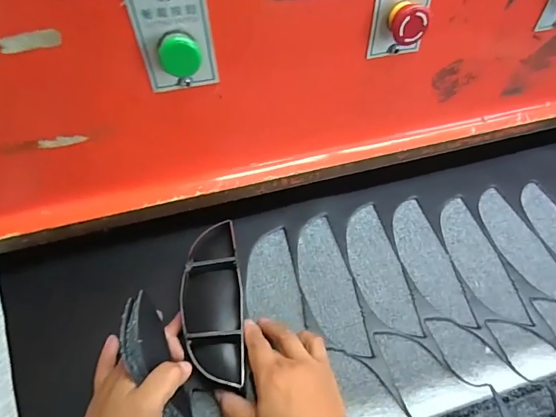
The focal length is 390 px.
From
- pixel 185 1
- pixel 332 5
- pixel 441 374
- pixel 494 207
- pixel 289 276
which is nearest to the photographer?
pixel 185 1

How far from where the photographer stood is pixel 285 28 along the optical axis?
359 mm

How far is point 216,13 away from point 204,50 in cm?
3.4

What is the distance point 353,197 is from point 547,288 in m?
0.260

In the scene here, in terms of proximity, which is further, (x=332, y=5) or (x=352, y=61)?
(x=352, y=61)

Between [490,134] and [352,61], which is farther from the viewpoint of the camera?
[490,134]

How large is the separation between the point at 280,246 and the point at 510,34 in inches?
14.24

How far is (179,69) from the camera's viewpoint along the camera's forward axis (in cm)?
34.0

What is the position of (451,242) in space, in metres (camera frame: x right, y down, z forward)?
(0.223, 0.044, 0.487)

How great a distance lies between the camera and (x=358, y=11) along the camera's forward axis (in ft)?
1.182

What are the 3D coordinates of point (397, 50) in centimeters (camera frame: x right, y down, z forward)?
(12.4, -16.3, 39.8)

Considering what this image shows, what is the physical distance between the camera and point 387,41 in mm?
390

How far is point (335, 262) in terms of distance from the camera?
47.6 cm

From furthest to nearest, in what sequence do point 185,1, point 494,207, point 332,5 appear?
1. point 494,207
2. point 332,5
3. point 185,1

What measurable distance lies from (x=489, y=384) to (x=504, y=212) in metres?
0.241

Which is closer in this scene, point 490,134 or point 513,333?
point 513,333

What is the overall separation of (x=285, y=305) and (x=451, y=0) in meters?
0.362

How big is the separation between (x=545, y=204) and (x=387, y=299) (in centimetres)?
28.0

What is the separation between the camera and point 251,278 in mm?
463

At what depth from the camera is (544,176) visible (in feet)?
1.800

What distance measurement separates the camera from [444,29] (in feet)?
1.320

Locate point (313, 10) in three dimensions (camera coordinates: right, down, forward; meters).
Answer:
(0.032, -0.178, 0.351)

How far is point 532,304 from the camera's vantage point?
435mm
